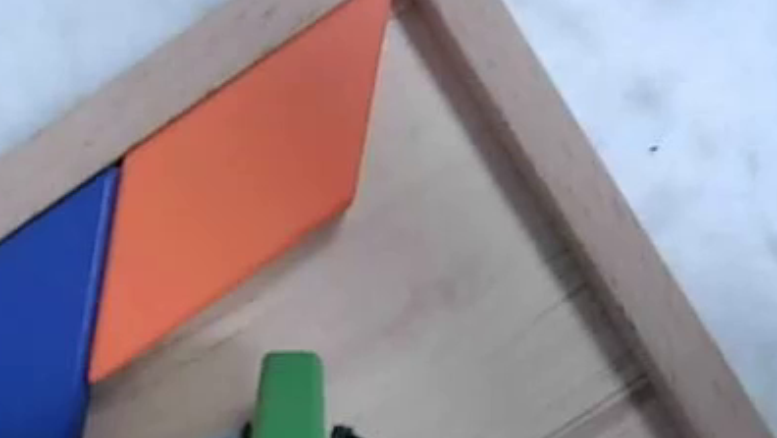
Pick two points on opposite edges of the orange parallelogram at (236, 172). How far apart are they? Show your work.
True span: about 2.6 cm
Opposite edges: (192, 109), (289, 247)
Span in pixels = sqrt((289 - 192)^2 + (247 - 109)^2) = 169 px
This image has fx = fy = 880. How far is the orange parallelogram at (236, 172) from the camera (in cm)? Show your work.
Depth = focal length * true span / span in pixels = 880 * 2.6 / 169 = 13.5 cm
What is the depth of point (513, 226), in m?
0.147
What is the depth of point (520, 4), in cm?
14.6
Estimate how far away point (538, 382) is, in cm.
14.9
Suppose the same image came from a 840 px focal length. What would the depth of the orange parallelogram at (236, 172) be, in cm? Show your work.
Depth = focal length * true span / span in pixels = 840 * 2.6 / 169 = 12.9 cm
